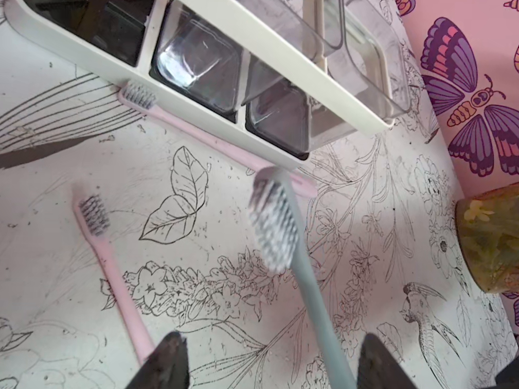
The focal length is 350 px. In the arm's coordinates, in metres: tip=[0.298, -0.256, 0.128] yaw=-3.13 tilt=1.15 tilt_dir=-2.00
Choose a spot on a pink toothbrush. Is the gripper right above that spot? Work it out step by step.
Pink toothbrush: pixel (135, 94)
Going straight down, the gripper lands at: (112, 357)
Gap right in the image ≈ -0.020 m, after correcting for the viewing angle (in raw pixels, the point is right of the landing spot)
Gap up in the image ≈ 0.131 m
Image right, in the arm's axes = (cos(yaw), sin(yaw)) = (cos(-3.13), sin(-3.13)) = (-1.000, -0.012)
Image up, in the arm's axes = (-sin(yaw), cos(yaw)) = (0.012, -1.000)
Move = gap right * image right + gap up * image up = -0.020 * (-1.000, -0.012) + 0.131 * (0.012, -1.000) = (0.022, -0.131) m
Goal = tip + move = (0.298, -0.256) + (0.022, -0.131) = (0.320, -0.387) m
Distance to move = sqrt(0.022^2 + (-0.131)^2) = 0.133 m
Lined up (within 0.02 m)? 0.133 >= 0.02, so no
